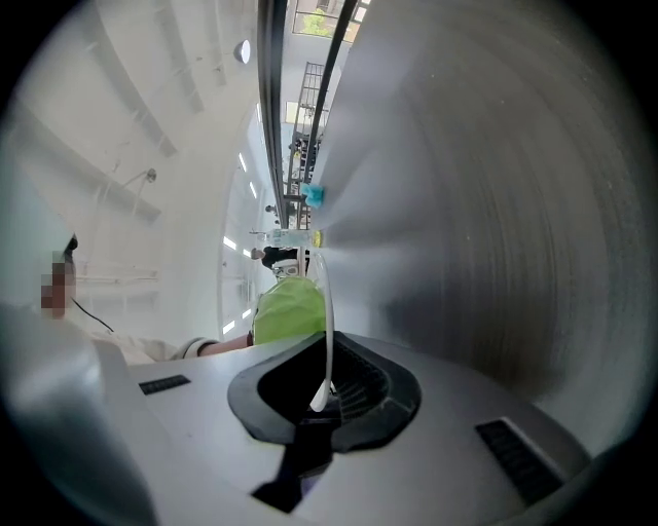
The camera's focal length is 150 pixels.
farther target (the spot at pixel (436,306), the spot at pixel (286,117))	the spot at pixel (286,117)
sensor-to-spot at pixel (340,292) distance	12 inches
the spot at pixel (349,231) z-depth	11 inches
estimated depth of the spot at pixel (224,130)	105 inches
